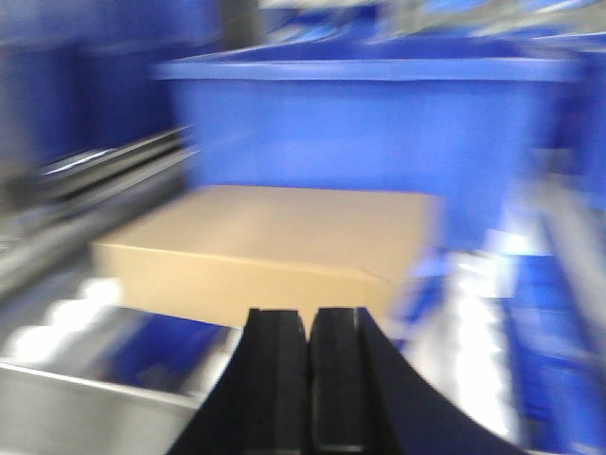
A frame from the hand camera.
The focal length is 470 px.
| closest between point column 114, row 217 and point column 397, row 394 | Point column 397, row 394 |
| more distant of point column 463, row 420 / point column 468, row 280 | Point column 468, row 280 |
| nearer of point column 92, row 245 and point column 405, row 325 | Point column 405, row 325 |
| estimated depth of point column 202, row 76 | 0.447 meters |
